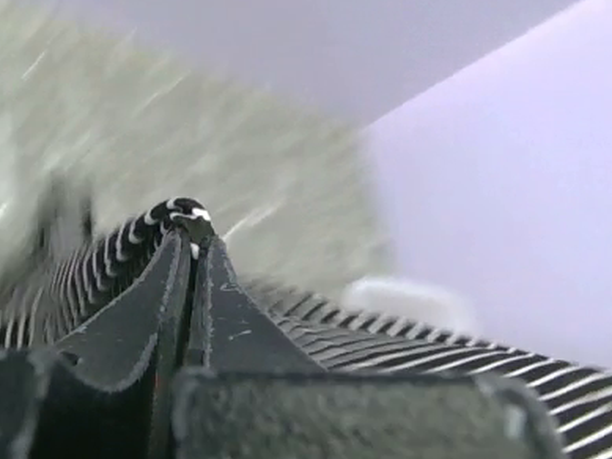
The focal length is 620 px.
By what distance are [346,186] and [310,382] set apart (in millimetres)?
983

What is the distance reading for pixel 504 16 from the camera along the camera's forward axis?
35.34 inches

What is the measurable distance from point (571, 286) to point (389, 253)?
0.270 m

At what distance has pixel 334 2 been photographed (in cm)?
78.3

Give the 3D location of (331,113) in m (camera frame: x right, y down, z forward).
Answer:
(0.041, -0.197, 1.051)

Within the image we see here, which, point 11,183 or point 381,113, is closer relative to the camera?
point 11,183

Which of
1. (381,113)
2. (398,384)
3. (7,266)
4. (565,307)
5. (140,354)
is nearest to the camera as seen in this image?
(398,384)

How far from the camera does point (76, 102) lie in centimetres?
64.4

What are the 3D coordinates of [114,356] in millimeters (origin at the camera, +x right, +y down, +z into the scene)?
(-24, 16, 75)

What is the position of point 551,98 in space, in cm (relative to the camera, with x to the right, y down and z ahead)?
(34.6, -18.8, 91.0)

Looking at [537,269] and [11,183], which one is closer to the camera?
[11,183]

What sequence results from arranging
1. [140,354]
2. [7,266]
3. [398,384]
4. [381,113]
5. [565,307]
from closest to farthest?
1. [398,384]
2. [140,354]
3. [7,266]
4. [565,307]
5. [381,113]

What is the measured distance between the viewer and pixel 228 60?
0.844 metres

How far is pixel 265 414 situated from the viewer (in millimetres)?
33

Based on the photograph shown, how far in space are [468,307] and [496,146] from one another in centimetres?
24.2

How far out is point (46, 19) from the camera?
65.3 cm

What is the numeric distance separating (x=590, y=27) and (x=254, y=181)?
515 millimetres

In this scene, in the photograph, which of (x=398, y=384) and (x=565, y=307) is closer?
(x=398, y=384)

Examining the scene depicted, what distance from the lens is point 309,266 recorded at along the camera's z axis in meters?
0.855

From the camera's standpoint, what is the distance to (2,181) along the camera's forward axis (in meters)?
0.545

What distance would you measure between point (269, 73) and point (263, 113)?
0.200 ft

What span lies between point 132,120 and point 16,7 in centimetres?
18.0

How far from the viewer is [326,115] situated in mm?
1044
